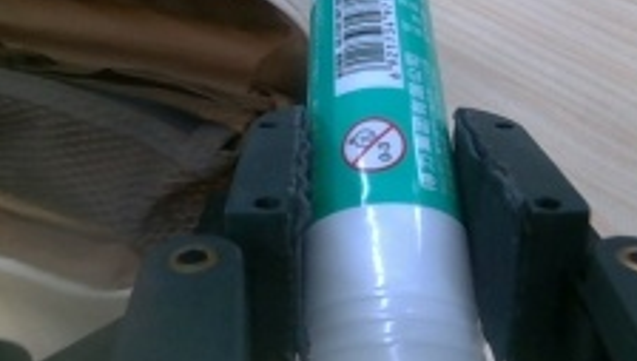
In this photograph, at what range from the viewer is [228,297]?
65 millimetres

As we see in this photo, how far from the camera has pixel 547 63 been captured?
0.791ft

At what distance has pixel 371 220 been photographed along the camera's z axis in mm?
89

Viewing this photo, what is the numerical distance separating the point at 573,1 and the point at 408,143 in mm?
198

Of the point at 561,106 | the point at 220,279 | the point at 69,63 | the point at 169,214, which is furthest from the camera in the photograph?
the point at 69,63

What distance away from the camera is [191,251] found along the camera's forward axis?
72 millimetres

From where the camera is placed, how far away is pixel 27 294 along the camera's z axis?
8.78 inches

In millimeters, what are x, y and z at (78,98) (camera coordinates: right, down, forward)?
(-79, -27, 202)

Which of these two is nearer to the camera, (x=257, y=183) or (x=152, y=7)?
(x=257, y=183)

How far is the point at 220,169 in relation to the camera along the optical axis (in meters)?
0.192

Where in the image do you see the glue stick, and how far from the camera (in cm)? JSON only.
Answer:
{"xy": [379, 152], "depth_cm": 9.5}

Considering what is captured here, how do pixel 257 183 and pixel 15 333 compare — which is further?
pixel 15 333

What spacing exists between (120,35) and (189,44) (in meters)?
0.034

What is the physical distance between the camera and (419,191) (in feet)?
0.301

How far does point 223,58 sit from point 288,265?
0.178 meters

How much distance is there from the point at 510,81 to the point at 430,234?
0.556 feet

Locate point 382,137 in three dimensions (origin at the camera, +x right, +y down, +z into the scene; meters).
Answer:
(0.010, -0.007, 0.097)

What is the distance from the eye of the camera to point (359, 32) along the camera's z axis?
0.403ft
